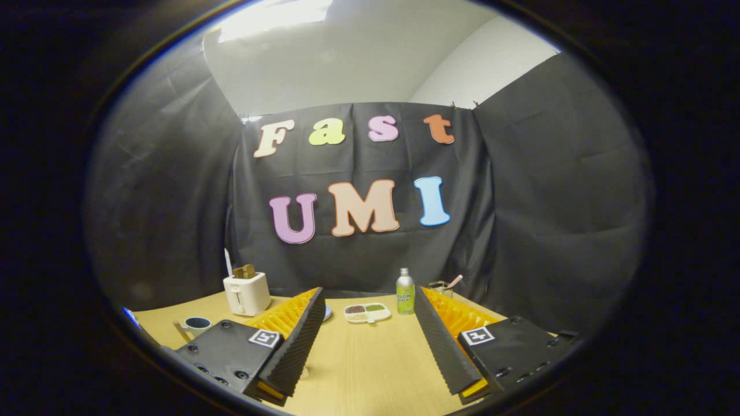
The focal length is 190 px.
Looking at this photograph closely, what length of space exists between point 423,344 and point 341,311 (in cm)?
36.3

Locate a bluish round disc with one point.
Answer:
(328, 312)

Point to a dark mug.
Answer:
(196, 325)

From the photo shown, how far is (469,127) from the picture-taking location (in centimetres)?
101.3

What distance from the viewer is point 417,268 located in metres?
0.896

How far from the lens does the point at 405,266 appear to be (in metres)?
0.917

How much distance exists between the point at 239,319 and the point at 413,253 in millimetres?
854

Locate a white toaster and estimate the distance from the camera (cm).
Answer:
(246, 292), 48.0 cm

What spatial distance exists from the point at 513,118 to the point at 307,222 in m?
1.303

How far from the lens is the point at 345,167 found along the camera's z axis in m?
1.034

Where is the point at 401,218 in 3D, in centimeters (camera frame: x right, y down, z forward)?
(13.6, 1.6, 96.7)

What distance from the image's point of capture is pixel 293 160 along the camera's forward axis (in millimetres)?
1057

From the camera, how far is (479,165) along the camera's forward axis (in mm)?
929

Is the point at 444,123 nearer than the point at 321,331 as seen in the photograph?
No

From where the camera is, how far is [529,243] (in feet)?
2.049

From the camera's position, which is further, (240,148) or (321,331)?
(240,148)

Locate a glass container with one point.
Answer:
(441, 286)

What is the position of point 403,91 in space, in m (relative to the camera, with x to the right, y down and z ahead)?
(0.233, -1.174, 1.234)

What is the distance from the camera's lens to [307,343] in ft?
0.273

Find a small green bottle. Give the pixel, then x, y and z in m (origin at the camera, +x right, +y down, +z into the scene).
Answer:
(405, 292), at (0.096, 0.277, 0.547)

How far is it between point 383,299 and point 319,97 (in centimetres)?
161.3

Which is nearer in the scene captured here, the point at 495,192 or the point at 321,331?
the point at 321,331

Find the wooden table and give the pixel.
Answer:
(370, 364)
